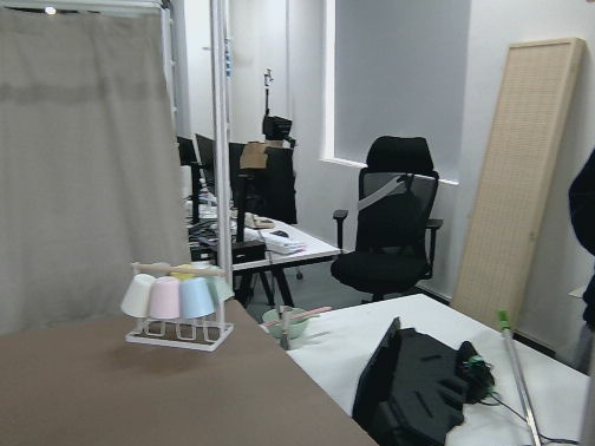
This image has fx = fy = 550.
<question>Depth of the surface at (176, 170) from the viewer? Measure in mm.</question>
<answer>2077 mm</answer>
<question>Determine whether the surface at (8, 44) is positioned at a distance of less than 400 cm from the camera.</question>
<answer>Yes</answer>
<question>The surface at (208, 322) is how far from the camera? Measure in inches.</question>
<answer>54.3 in</answer>
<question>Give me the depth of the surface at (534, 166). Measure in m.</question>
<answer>2.683 m</answer>
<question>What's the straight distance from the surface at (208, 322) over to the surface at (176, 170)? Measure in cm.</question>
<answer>86.2 cm</answer>
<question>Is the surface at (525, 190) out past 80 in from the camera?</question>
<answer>Yes</answer>
